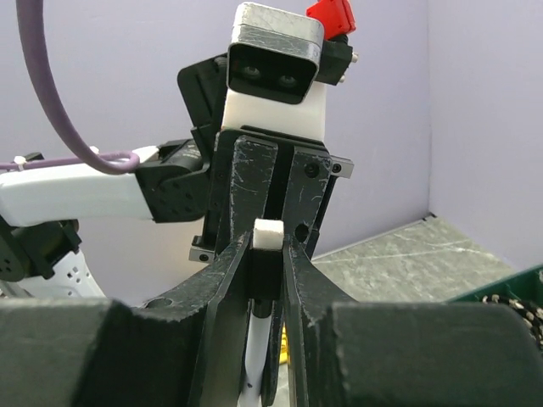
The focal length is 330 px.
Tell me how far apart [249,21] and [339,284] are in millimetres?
674

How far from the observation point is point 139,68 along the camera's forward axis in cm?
61.4

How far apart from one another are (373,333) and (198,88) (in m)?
0.236

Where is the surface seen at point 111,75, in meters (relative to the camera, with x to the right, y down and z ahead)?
(-0.306, -0.232, 0.608)

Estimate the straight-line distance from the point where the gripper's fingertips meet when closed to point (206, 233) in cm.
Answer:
7.5

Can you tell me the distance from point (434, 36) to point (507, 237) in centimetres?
45.3

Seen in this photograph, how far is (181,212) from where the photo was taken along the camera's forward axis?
0.958ft

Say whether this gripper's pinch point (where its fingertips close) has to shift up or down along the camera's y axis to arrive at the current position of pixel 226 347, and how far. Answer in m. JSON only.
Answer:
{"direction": "down", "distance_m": 0.018}

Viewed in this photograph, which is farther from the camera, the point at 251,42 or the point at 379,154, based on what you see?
the point at 379,154

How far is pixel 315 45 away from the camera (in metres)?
0.145

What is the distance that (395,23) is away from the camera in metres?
0.697

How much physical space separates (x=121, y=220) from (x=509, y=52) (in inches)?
31.90

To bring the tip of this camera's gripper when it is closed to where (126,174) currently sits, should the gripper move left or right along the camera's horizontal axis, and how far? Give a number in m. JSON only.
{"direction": "left", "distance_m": 0.127}

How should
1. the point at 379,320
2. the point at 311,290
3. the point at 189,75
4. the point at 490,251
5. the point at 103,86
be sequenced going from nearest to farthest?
the point at 379,320 → the point at 311,290 → the point at 189,75 → the point at 103,86 → the point at 490,251

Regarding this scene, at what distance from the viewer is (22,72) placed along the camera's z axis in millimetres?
578

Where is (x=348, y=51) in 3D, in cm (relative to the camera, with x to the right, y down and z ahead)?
(3.2, -6.9, 15.1)

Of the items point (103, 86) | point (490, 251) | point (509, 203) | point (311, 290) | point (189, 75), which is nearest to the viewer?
point (311, 290)

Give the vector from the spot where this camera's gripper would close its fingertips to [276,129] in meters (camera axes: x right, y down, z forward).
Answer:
(0.004, -0.057, 0.028)

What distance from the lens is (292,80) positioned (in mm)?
158

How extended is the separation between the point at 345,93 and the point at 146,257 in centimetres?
59.2

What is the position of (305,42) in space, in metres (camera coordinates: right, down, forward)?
(0.012, -0.069, 0.144)

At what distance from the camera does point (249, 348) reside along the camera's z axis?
14.4 centimetres

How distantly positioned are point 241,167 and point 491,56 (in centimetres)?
63.6

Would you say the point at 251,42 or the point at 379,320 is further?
the point at 251,42

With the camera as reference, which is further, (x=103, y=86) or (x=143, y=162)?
(x=103, y=86)

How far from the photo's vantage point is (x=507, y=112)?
0.595m

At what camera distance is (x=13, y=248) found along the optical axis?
350 millimetres
